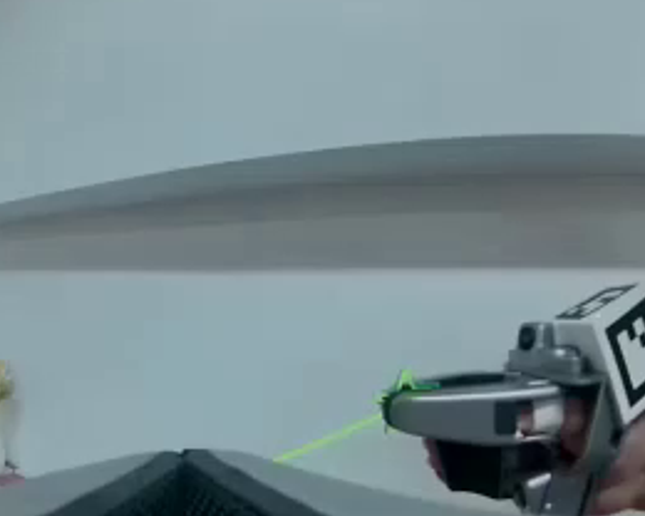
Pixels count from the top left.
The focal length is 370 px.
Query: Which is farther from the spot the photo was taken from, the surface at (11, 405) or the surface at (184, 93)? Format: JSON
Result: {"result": "surface at (11, 405)"}
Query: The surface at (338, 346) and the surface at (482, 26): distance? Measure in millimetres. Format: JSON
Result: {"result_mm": 566}
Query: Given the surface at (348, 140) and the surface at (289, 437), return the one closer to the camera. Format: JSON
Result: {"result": "surface at (348, 140)"}
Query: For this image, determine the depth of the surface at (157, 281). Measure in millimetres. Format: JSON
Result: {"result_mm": 744}
